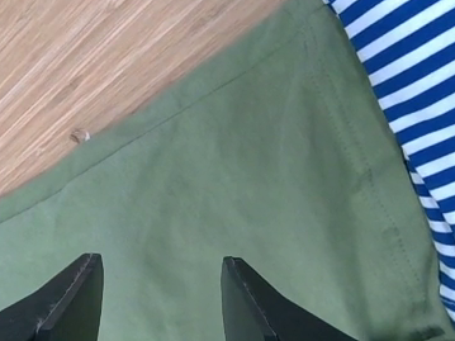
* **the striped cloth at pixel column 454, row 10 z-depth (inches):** 6.2
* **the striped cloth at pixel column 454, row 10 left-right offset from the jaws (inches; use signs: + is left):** -3.7
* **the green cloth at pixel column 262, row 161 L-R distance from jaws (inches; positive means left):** -1.9
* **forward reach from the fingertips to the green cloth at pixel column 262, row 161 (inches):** 3.5
